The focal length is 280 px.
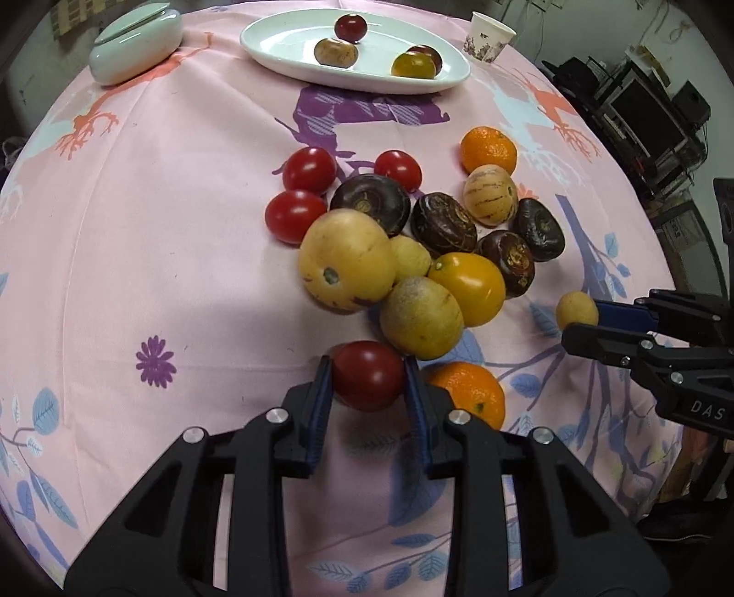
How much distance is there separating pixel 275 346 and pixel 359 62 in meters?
0.288

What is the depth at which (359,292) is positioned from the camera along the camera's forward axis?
117mm

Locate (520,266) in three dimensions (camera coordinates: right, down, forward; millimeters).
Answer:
(92, -15, 150)

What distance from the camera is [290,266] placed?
0.144m

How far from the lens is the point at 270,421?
0.075m

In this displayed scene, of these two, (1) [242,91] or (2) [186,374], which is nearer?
(2) [186,374]

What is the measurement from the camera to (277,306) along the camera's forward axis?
13.6 centimetres

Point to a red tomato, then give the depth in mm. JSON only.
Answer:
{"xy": [368, 374], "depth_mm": 107}

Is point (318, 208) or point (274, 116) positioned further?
point (274, 116)

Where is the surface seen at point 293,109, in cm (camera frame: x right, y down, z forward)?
(-5.8, -14.4, 18.4)

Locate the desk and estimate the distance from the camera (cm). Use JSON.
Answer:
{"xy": [160, 206], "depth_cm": 13.6}

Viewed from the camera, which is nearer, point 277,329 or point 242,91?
point 277,329

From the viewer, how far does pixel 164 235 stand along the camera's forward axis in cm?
13.2

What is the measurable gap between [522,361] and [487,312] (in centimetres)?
5.5

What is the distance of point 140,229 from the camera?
0.128 meters

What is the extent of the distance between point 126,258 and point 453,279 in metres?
0.183

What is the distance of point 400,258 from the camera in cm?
13.5

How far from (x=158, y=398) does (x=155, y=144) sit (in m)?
0.180

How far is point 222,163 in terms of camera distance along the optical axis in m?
0.155
